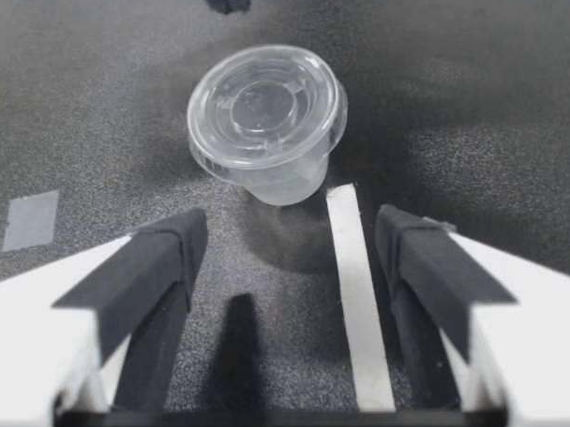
Q1. Depth estimate for the surface at [91, 125], please. In millimetres, please. Tell me briefly.
A1. Depth: 229 millimetres.

Q2. How far from the camera would you say the surface at [215, 143] is in millimetres? Answer in a sentence.
A2. That's 166 millimetres.

Q3. Estimate how far from the lens the surface at [330, 184] is. In millimetres, please. Tell me briefly.
A3. Somewhere near 193 millimetres.

Q4. What's the camera's distance to the surface at [343, 164] in millimetres? Tell me briefly.
A4. 196 millimetres from the camera.

Q5. which is deeper the surface at [562, 259] or the surface at [367, 64]
Tell me briefly.
A5. Farther: the surface at [367, 64]

Q6. Work out how far the surface at [475, 72] is from the camera's viewpoint. In millimetres, please. Answer in a sentence.
A6. I'd estimate 205 millimetres.

